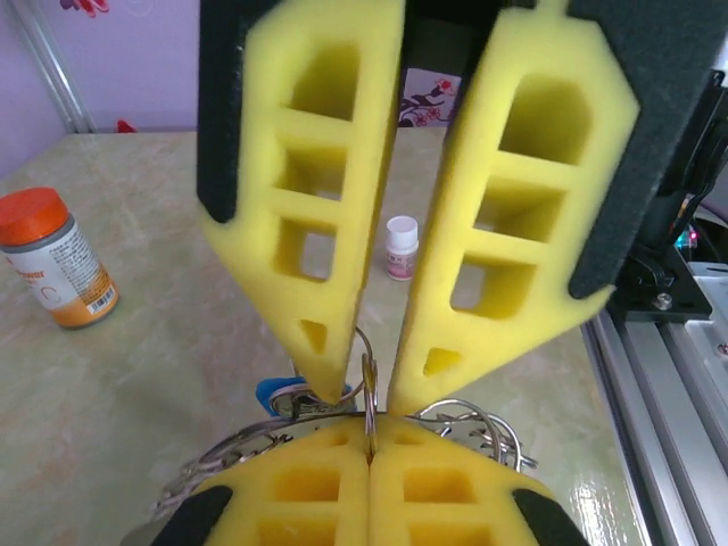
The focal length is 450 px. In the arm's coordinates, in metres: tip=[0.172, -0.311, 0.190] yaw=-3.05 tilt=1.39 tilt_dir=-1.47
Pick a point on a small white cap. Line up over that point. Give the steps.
Small white cap: at (403, 226)
Spot straight below the gripper: (369, 412)
Error right in the image ≈ 0.015 m
Error up in the image ≈ 0.252 m
Image right, in the arm's axes = (cos(yaw), sin(yaw)) = (cos(-3.05), sin(-3.05)) = (-0.996, -0.091)
Image up, in the arm's axes = (-sin(yaw), cos(yaw)) = (0.091, -0.996)
Move = error right · image right + error up · image up = 0.015 · (-0.996, -0.091) + 0.252 · (0.091, -0.996) = (0.008, -0.252) m
Goal = tip + move = (0.172, -0.311) + (0.008, -0.252) = (0.180, -0.563) m
Length of the move = √(0.008² + (-0.252)²) = 0.252 m
Already lined up (within 0.02 m)? 0.252 ≥ 0.02, so no
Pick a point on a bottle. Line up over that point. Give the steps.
Bottle: at (43, 245)
Spot straight below the gripper: (369, 412)
Error right in the image ≈ -0.247 m
Error up in the image ≈ 0.204 m
Image right, in the arm's axes = (cos(yaw), sin(yaw)) = (cos(-3.05), sin(-3.05)) = (-0.996, -0.091)
Image up, in the arm's axes = (-sin(yaw), cos(yaw)) = (0.091, -0.996)
Move = error right · image right + error up · image up = -0.247 · (-0.996, -0.091) + 0.204 · (0.091, -0.996) = (0.265, -0.181) m
Goal = tip + move = (0.172, -0.311) + (0.265, -0.181) = (0.437, -0.492) m
Length of the move = √(0.265² + (-0.181)²) = 0.321 m
Already lined up (within 0.02 m)? 0.321 ≥ 0.02, so no
